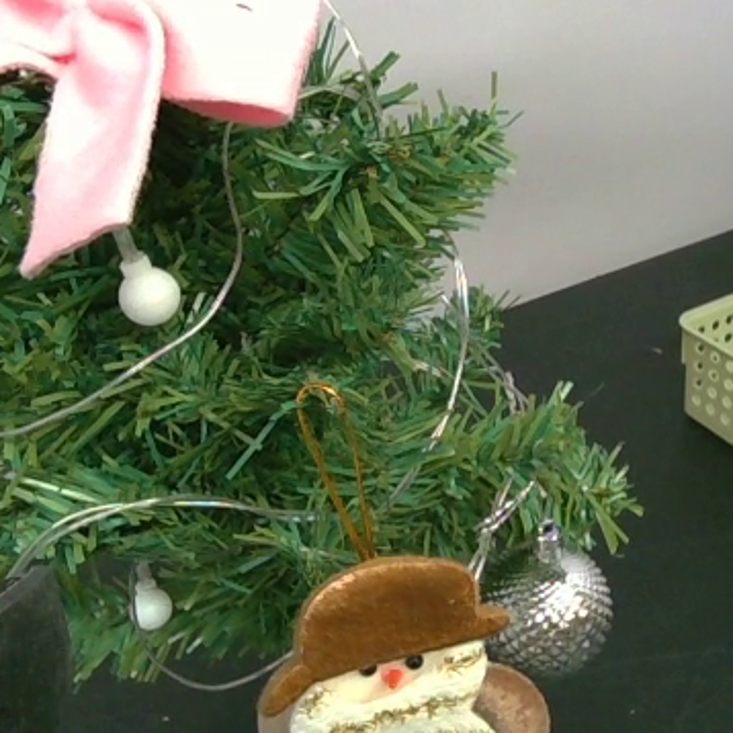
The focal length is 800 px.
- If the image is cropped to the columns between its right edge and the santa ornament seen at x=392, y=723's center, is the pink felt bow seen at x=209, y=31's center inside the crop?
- No
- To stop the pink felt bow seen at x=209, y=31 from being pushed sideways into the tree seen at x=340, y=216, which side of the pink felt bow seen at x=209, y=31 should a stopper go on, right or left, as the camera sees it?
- Right
